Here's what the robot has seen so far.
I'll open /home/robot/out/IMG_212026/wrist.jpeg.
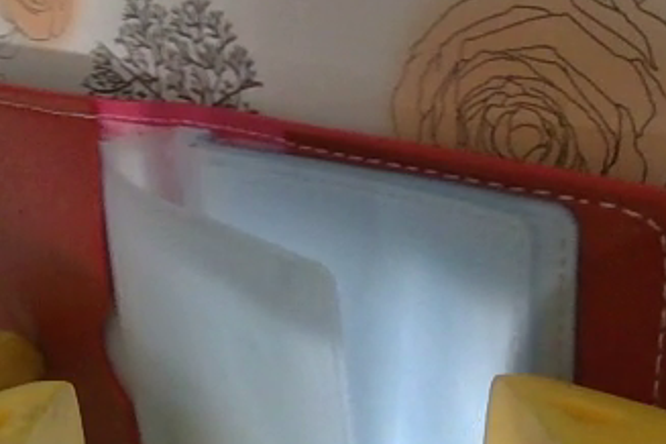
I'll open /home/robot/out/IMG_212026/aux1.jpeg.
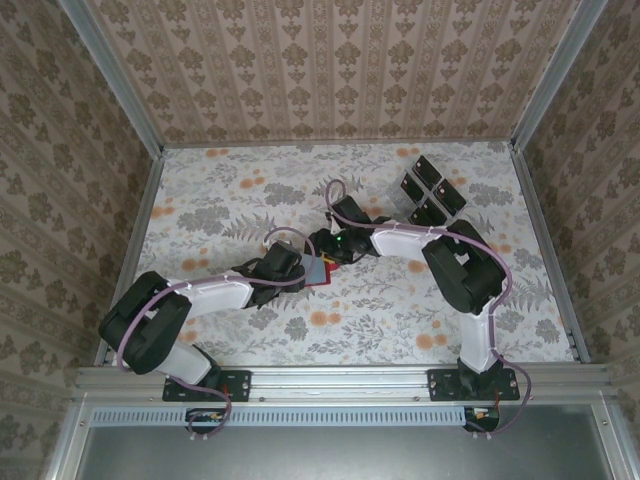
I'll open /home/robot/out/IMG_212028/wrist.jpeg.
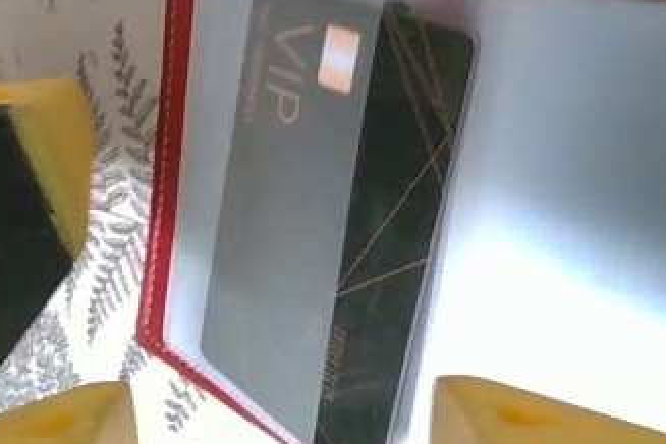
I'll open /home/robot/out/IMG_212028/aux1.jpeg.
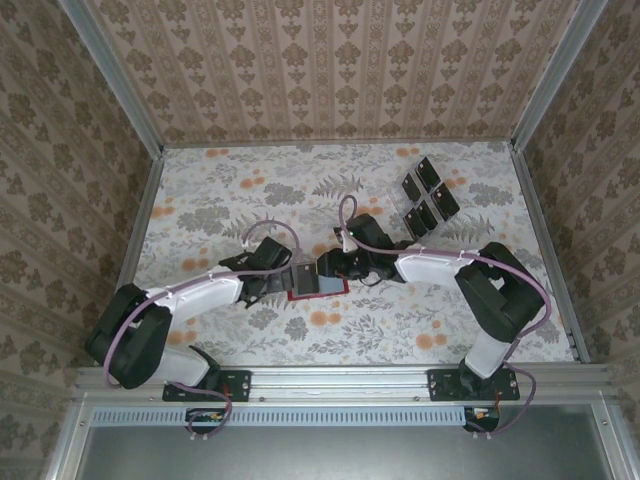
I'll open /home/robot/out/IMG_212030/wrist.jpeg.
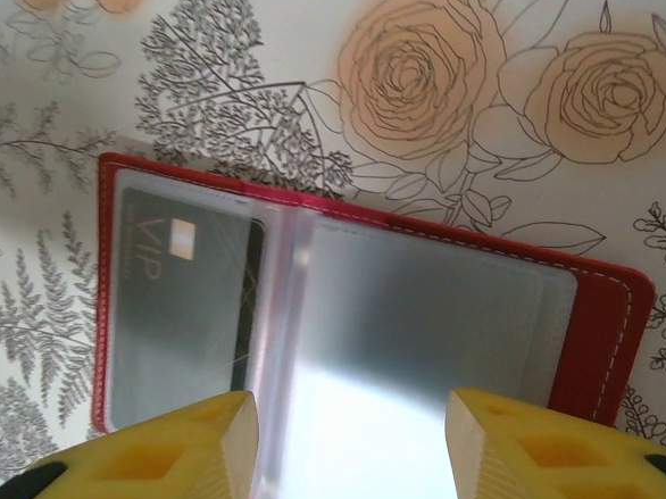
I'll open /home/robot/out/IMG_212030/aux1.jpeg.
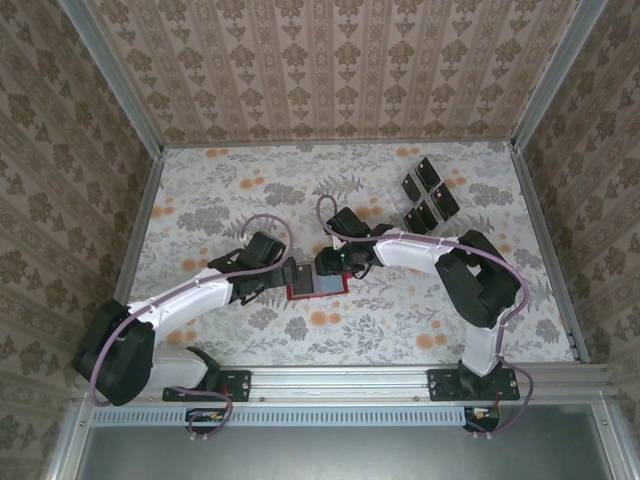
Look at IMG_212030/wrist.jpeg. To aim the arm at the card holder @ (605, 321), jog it 0.054 meters to the right and 0.017 meters up.
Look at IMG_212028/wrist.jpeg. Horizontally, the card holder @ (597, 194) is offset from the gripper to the right.
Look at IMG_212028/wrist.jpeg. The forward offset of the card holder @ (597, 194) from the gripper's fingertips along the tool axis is 0.035 meters.
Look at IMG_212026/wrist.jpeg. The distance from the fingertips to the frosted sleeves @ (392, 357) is 0.023 meters.
